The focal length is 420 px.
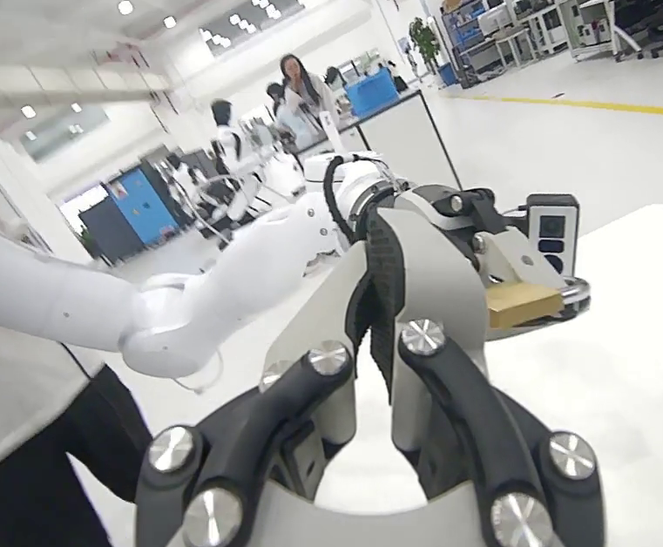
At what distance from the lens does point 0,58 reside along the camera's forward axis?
4721 millimetres

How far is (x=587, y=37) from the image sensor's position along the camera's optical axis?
15.063 feet

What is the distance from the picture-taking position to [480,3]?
210.29 inches

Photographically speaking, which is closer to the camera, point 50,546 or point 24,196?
point 50,546

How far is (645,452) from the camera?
335 millimetres

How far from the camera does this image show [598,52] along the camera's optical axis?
4632mm

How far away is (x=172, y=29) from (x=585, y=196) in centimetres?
617.8

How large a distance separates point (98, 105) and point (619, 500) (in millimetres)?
7093

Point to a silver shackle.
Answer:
(573,293)

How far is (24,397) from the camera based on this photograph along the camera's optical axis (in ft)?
2.718

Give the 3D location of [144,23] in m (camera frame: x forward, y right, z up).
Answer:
(5.628, -2.642, 3.535)

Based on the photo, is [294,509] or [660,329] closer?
[294,509]

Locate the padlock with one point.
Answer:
[524,307]

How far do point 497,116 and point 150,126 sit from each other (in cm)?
484.5

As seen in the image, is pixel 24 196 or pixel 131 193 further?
pixel 131 193

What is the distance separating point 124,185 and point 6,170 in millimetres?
1381

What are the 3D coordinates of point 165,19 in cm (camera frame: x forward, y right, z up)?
(574.3, -239.3, 367.5)

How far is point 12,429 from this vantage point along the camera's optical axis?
0.807 m

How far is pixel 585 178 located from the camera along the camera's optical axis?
7.645 feet
